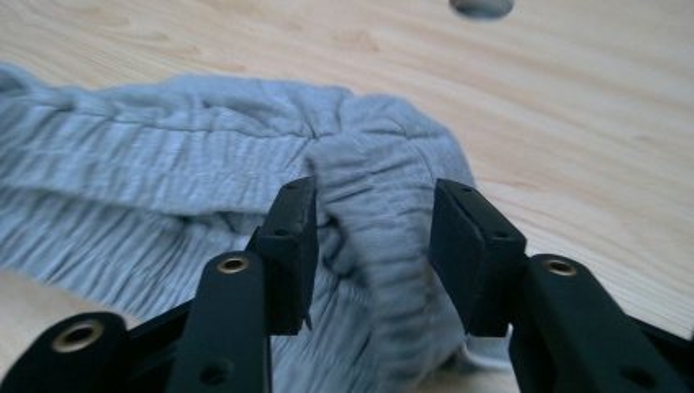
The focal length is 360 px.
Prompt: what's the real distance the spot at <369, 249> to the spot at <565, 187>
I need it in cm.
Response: about 12.5 centimeters

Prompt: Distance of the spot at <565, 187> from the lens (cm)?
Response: about 19.4 centimeters

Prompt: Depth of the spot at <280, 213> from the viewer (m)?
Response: about 0.086 meters

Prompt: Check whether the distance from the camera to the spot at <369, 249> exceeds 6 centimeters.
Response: yep

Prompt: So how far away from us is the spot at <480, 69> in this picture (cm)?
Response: about 24.5 centimeters

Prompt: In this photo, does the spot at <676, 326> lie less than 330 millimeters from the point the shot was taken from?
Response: yep

